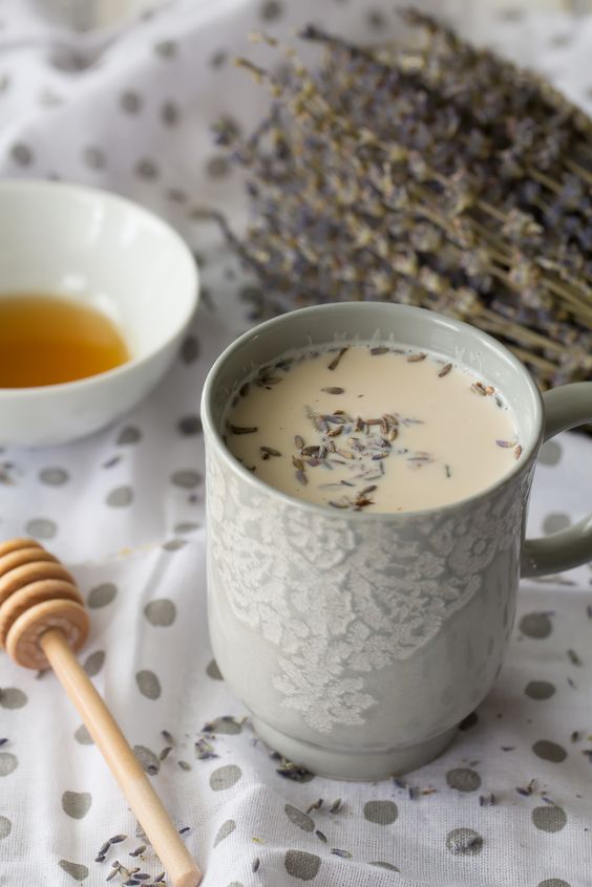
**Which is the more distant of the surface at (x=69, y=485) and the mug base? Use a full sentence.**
Given the surface at (x=69, y=485) and the mug base, the farther one from the lens is the surface at (x=69, y=485).

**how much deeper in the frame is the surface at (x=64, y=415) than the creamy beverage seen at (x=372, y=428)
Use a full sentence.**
The depth offset of the surface at (x=64, y=415) relative to the creamy beverage seen at (x=372, y=428) is 12 centimetres.

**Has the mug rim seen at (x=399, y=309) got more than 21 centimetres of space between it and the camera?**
yes

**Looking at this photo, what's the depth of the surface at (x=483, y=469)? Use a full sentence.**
The surface at (x=483, y=469) appears at a camera distance of 43 centimetres.

